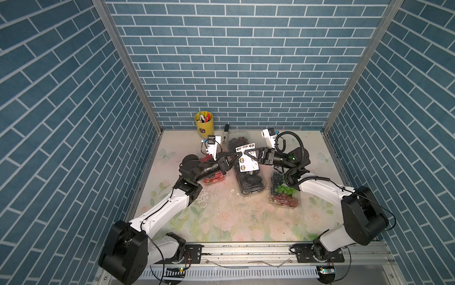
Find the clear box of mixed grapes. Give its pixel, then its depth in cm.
(281, 194), 87.7 cm
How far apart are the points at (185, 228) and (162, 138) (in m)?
0.630
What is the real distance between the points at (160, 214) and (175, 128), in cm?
88.7
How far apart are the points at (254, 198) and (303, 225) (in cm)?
26.3
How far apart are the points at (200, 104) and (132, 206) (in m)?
0.696
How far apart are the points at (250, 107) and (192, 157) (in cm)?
67.1
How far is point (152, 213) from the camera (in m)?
0.477
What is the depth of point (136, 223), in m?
0.442
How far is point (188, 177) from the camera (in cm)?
57.7
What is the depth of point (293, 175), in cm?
65.8
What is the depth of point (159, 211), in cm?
48.8
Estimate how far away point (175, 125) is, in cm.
125.7
